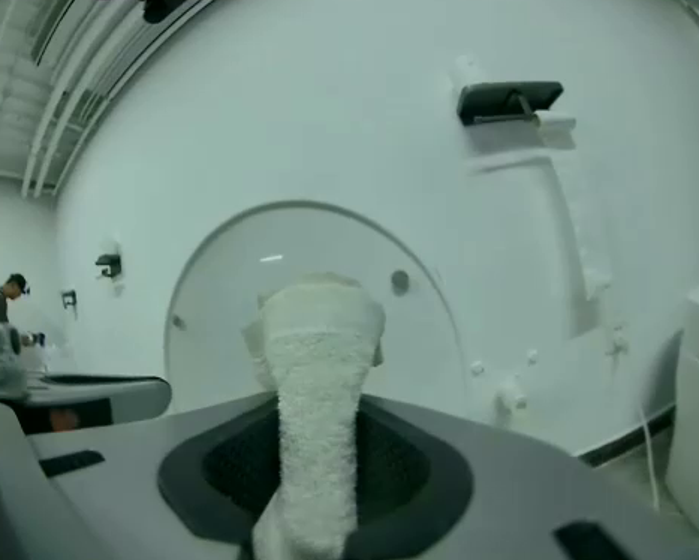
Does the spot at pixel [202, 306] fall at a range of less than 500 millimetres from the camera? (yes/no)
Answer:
Yes.
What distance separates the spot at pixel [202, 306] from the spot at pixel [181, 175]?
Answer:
~81.0 centimetres.
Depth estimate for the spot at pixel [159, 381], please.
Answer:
~13.0 centimetres.
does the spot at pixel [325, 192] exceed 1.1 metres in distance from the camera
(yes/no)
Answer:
No.
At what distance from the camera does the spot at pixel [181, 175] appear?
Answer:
~71.4 centimetres.
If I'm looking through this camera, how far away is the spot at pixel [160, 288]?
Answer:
~75.2 centimetres.
